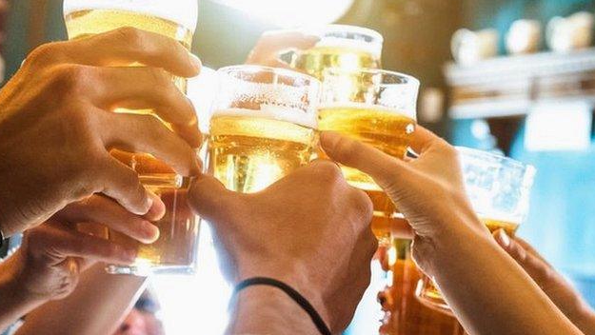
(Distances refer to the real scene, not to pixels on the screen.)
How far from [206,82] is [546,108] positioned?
512 cm

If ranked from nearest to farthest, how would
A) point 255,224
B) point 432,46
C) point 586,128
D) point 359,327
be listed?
point 255,224, point 359,327, point 586,128, point 432,46

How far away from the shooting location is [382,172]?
1.05 metres

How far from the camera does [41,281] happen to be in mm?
1260

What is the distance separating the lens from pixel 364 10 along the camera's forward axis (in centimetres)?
655

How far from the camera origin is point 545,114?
6.09m

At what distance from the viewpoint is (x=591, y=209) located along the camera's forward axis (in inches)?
222

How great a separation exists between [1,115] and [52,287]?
42cm

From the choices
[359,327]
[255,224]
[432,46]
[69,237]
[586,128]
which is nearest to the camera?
[255,224]

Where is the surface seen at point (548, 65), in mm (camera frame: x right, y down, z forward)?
(1878, -766, 5805)

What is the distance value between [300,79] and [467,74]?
5587 mm

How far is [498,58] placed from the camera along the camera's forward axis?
623 cm

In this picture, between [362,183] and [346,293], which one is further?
[362,183]

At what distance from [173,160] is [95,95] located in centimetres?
13

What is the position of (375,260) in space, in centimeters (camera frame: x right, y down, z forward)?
(17, 21, 176)

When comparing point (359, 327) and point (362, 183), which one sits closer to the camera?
point (362, 183)

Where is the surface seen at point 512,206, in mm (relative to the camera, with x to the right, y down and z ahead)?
(397, 73, 1436)

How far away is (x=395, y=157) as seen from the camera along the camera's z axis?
3.82 ft

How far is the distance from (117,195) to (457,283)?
1.45ft

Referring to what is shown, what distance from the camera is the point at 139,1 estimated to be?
110 centimetres

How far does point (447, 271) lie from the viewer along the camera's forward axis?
1.02m

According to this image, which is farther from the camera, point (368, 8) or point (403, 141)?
point (368, 8)

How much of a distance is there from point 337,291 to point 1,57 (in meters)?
4.72
